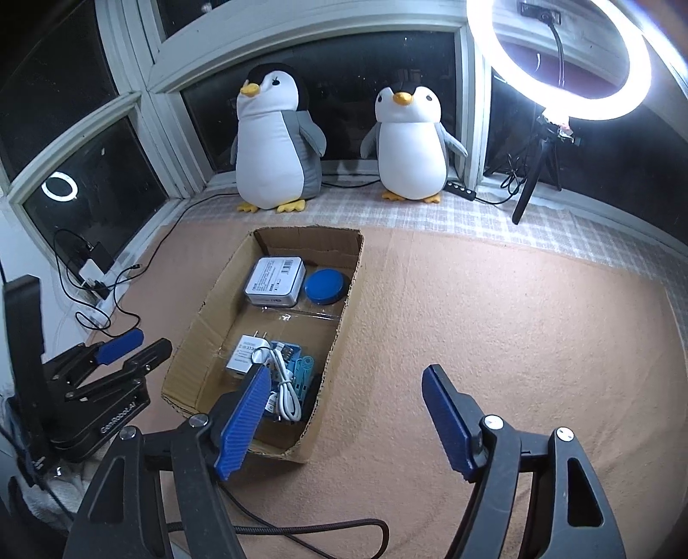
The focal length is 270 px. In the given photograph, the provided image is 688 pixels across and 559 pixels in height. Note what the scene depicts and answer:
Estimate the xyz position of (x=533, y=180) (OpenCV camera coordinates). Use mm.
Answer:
(310, -195, 324)

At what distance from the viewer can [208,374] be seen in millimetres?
291

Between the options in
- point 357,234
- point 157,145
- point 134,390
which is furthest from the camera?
point 157,145

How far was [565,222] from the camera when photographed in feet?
1.211

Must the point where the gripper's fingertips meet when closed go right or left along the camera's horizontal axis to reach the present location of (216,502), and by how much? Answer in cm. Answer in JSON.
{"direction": "left", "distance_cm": 3.1}

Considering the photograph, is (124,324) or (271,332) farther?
(124,324)

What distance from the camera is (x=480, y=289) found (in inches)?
12.31

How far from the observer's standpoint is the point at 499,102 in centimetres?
30.7

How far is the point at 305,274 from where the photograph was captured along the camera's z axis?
0.361m

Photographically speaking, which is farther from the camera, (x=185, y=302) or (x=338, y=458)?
(x=185, y=302)

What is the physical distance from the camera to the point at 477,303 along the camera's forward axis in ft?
0.989

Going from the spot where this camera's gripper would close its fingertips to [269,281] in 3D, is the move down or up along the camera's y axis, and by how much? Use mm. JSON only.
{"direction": "up", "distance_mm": 58}

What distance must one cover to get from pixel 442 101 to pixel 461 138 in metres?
0.081

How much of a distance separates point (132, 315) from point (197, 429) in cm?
48.7

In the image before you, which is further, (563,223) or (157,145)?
(157,145)

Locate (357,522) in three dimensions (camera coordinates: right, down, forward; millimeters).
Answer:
(11, 208, 182)

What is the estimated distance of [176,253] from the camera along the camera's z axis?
476 mm

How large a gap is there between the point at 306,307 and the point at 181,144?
60.4 centimetres

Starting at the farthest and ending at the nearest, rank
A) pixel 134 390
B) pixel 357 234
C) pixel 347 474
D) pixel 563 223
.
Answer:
pixel 563 223
pixel 357 234
pixel 347 474
pixel 134 390

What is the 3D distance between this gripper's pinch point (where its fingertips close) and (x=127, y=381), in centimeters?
15.2

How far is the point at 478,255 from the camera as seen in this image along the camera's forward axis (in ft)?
1.134

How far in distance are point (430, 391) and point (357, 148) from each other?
1.793 ft

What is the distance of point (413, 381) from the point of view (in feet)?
0.854

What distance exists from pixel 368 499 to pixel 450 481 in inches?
3.09

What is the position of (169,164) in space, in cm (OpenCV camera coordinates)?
(-48.0, -36.6, 53.6)

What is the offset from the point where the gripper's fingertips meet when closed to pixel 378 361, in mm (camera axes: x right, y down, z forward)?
(34, 32, 151)

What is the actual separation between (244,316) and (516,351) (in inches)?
13.54
